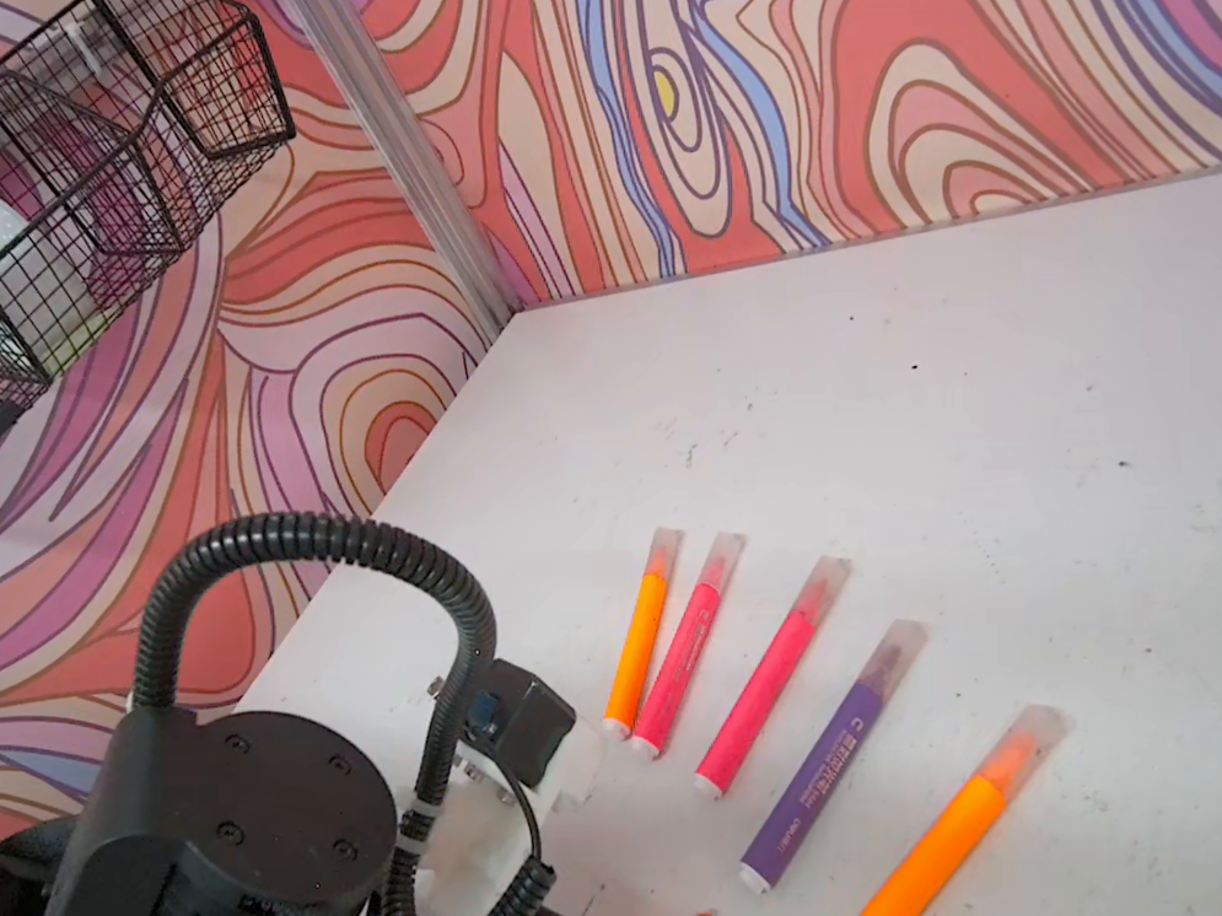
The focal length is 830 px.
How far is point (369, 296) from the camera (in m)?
0.797
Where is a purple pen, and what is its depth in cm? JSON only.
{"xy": [784, 831], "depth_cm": 35.6}
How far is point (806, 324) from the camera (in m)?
0.594
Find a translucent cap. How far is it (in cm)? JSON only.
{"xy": [1038, 728], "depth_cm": 33.9}
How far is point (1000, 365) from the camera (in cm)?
47.7
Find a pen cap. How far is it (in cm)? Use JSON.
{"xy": [882, 673], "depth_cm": 38.4}
